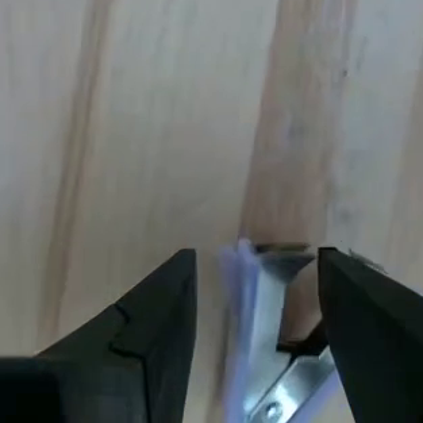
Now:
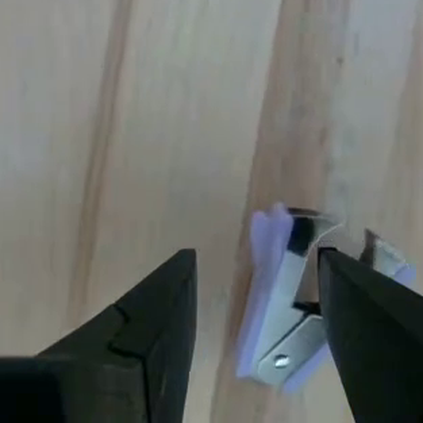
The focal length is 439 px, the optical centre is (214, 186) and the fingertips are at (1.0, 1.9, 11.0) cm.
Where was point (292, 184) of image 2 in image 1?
[289, 212]
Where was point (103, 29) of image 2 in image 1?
[75, 35]
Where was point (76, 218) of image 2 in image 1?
[45, 244]
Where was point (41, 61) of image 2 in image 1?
[2, 72]
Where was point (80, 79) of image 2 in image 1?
[49, 90]
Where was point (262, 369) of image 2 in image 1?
[254, 421]
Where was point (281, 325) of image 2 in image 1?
[268, 371]
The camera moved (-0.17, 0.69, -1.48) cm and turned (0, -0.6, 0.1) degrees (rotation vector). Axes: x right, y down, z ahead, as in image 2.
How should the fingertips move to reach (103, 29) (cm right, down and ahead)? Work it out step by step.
Same point in image 1: (75, 35)
Lens distortion: small
Without the rotation = (75, 35) rotated by (0, 0.6, -0.1) degrees = (80, 36)
Parallax in x = 80 - 103 = -23 px
Pixels from centre = 80 - 214 = -134 px
Depth = (focal length × move right - pixels from centre × move ahead) / parallax = (439 × (-0.17) - (-134) × (-1.48)) / (-23) = (-74.63 - 198.32) / (-23) = -272.95 / (-23) = 11.9 cm
Right of the camera = (x - centre x) × depth / focal length = (103 - 214) × 11.9 / 439 = -3.0 cm
Down from the camera = (y - centre y) × depth / focal length = (29 - 186) × 11.9 / 439 = -4.3 cm
From the fingertips = (right, down, depth) - fingertips = (-3.0, -4.3, 11.9) - (1.0, 1.9, 11.0) = (-4.0, -6.2, 0.9) cm
If I closed now, would that point be between the fingertips? no
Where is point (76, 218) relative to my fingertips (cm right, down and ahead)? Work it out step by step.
Same point in image 1: (45, 244)
Lens distortion: small
Without the rotation = (45, 244) rotated by (0, 0.6, -0.1) degrees = (50, 244)
Parallax in x = 50 - 76 = -26 px
Pixels from centre = 50 - 214 = -164 px
Depth = (focal length × move right - pixels from centre × move ahead) / parallax = (439 × (-0.17) - (-164) × (-1.48)) / (-26) = (-74.63 - 242.72) / (-26) = -317.35 / (-26) = 12.2 cm
Right of the camera = (x - centre x) × depth / focal length = (76 - 214) × 12.2 / 439 = -3.8 cm
Down from the camera = (y - centre y) × depth / focal length = (218 - 186) × 12.2 / 439 = 0.9 cm
From the fingertips = (right, down, depth) - fingertips = (-3.8, 0.9, 12.2) - (1.0, 1.9, 11.0) = (-4.8, -1.0, 1.2) cm
If I closed now, would that point be between the fingertips? no
